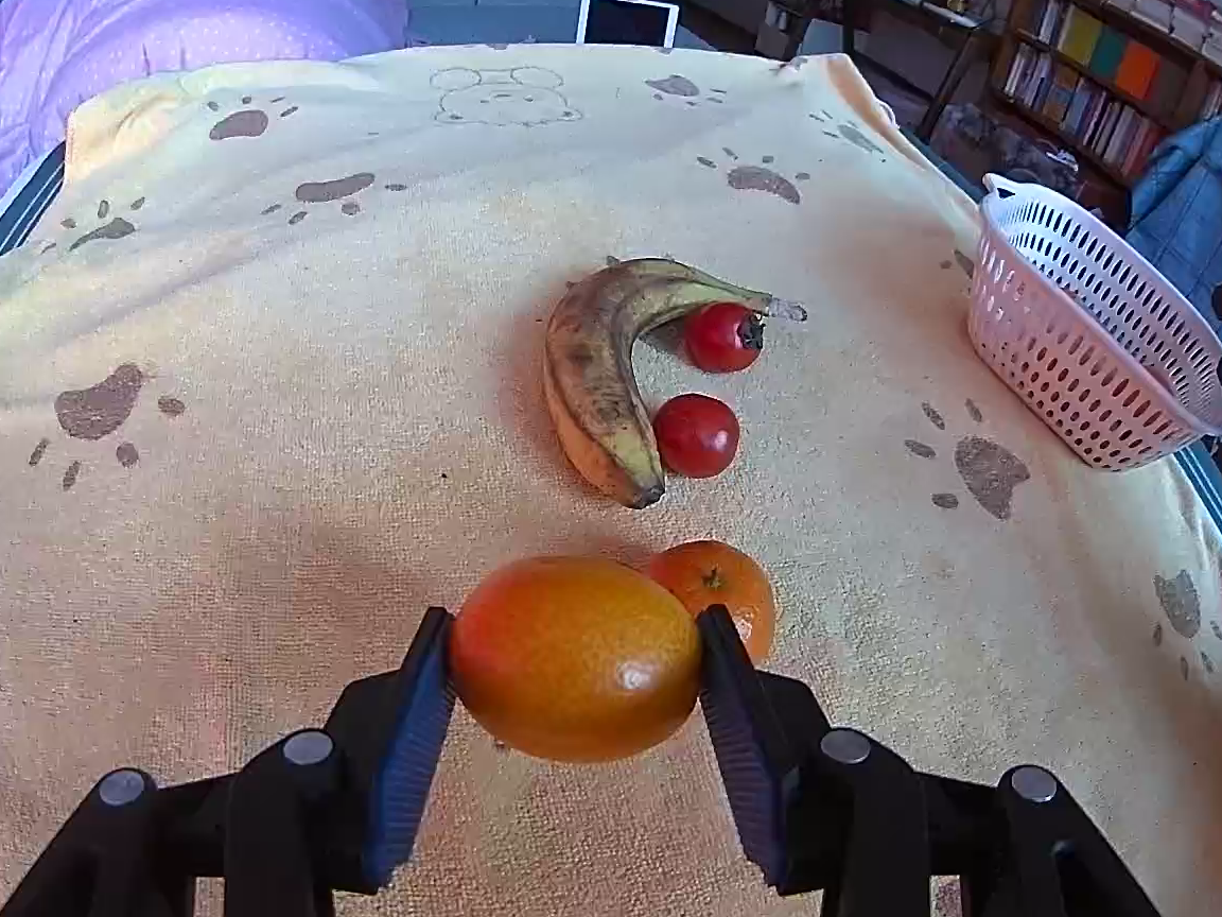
Question: To back away from the white basket near [1086, 333], should the gripper move toward the left or right side of the image?
Answer: left

Question: Is the white basket near [1086, 333] closer to the image's right edge than to its left edge?
Answer: yes

Question: If the camera faces along -z, as in OpenGL, which would have the larger z coordinate, the large oval orange fruit near [577, 657] or the spotted banana?
Answer: the large oval orange fruit

